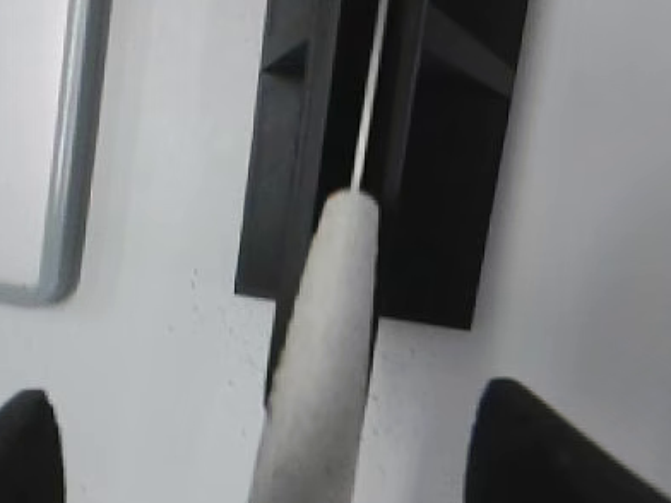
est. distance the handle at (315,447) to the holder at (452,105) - 15cm.
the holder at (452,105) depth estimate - 26cm.
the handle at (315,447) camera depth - 13cm.
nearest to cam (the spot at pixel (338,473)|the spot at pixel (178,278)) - The spot at pixel (338,473).
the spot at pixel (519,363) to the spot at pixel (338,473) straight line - 16cm.
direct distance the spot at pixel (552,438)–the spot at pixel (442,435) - 19cm.
